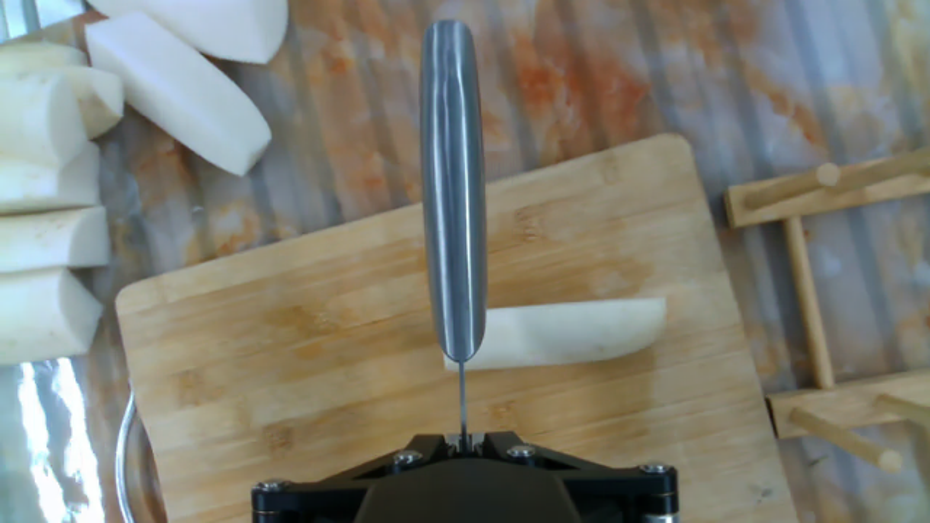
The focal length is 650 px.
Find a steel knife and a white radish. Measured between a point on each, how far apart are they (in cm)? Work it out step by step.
Steel knife: pixel (452, 189), depth ≈ 16.0 cm
White radish: pixel (560, 333), depth ≈ 33.5 cm
Offset in the image plane ≈ 7.2 cm
Depth offset = 33.5 − 16.0 = 17.5 cm
Total distance = √(offset in the image plane² + depth offset²) = √(7.2² + 17.5²) = 18.9 cm
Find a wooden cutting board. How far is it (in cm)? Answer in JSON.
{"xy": [291, 362], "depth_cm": 37.2}
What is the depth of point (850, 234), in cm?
35.6
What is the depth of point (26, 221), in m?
0.382
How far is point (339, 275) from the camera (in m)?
0.371
